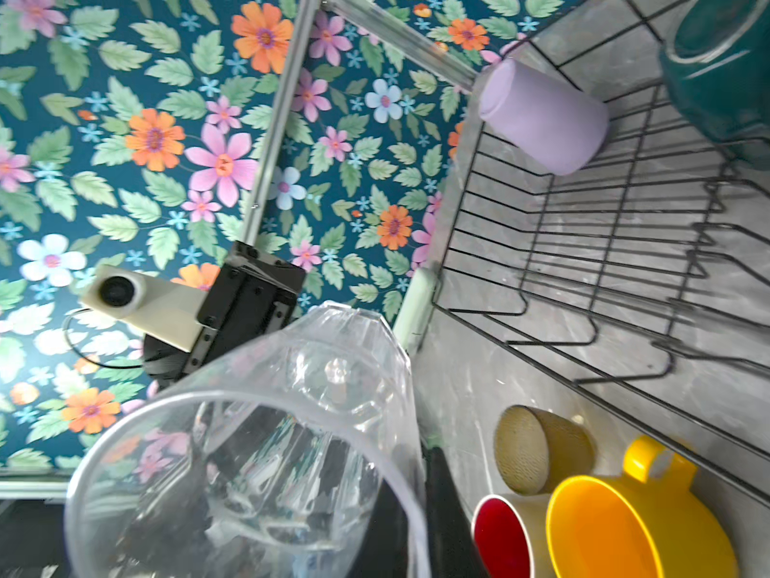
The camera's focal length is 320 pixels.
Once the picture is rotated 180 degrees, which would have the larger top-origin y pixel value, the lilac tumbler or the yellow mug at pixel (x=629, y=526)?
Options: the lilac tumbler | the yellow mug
the lilac tumbler
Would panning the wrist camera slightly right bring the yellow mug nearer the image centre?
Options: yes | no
yes
